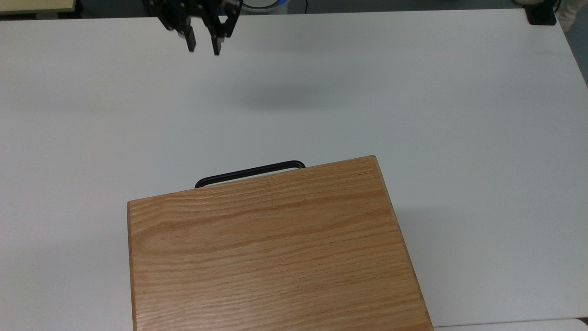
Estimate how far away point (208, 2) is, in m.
0.574
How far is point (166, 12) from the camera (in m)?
0.607
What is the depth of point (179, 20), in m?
0.603
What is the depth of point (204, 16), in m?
0.590
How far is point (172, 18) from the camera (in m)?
0.624
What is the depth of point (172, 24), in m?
0.620
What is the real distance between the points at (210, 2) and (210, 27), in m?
0.041
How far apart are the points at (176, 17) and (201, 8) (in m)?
0.074
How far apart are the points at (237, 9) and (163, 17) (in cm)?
11.9
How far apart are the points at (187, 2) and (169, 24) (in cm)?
5.6
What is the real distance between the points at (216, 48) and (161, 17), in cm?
9.2
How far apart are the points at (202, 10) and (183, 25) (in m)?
0.056
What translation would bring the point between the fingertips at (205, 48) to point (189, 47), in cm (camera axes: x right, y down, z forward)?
-2.2, 0.1, -1.3
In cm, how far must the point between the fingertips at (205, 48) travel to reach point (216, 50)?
2.7
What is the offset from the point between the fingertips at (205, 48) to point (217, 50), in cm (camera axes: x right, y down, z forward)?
2.2, 0.7, -1.5
